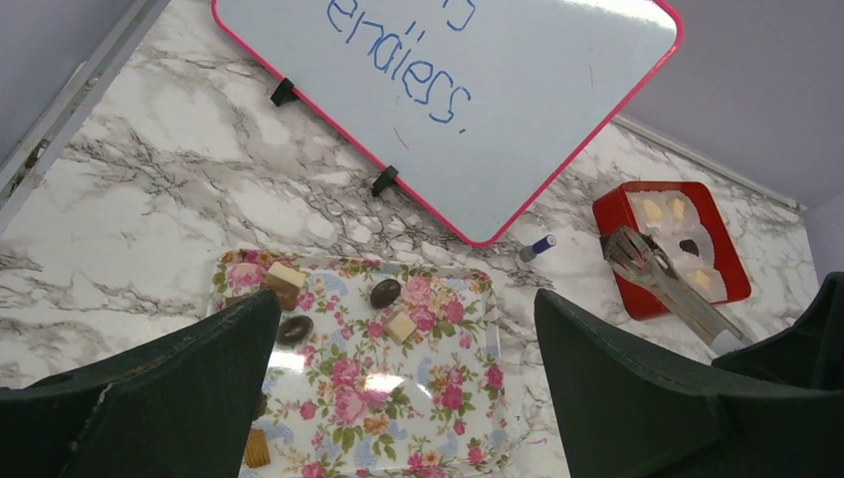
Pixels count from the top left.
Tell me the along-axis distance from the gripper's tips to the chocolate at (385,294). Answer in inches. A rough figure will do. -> Approximately 6 inches.
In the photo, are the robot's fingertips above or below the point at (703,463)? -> Above.
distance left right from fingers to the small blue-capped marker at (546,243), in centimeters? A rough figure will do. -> Right: 15 centimeters.
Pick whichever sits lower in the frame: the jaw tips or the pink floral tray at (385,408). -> The pink floral tray at (385,408).
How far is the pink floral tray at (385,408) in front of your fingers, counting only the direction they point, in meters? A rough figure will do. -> Approximately 0.07 meters.
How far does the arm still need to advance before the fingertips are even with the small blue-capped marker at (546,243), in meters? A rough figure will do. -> Approximately 0.24 meters.
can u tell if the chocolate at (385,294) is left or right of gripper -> Left.
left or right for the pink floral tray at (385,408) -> Left.
